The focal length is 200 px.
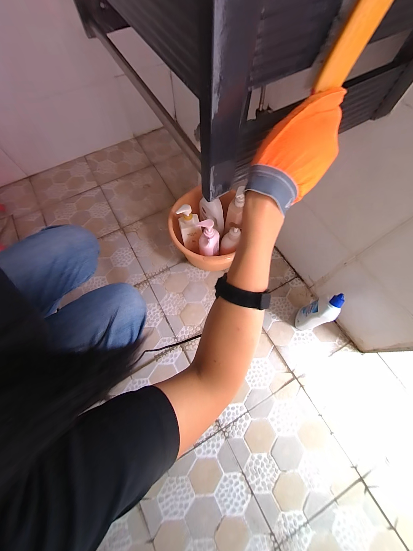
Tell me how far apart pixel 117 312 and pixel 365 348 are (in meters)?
0.800

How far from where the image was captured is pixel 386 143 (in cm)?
39.8

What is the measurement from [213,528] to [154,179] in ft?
4.464

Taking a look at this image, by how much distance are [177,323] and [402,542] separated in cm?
87.6

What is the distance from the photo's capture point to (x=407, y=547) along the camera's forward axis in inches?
20.97

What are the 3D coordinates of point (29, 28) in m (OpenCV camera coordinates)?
(-0.683, -0.951, 0.781)

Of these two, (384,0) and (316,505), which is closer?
(384,0)

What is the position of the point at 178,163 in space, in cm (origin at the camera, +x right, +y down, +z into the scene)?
(-15.7, -61.9, 112.4)

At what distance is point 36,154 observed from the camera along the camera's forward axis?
1.069m

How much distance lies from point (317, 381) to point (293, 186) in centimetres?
75.1

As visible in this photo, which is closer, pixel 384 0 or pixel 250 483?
pixel 384 0

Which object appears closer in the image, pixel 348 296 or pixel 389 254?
pixel 389 254

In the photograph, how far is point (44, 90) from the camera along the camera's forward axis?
90.5 cm

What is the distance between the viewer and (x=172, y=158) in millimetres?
1139

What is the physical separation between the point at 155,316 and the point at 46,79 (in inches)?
44.69

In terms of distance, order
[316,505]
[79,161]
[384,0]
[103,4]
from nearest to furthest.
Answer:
[384,0] < [103,4] < [316,505] < [79,161]

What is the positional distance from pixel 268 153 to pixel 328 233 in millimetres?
527

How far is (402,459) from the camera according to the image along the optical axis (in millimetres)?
604

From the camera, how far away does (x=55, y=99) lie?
3.099 ft

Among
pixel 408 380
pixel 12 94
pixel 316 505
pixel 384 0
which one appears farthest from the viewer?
pixel 12 94

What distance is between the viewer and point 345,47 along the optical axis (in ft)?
0.622

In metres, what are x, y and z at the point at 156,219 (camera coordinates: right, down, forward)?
(-0.241, -0.272, 0.983)

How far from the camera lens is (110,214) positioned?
101.3cm
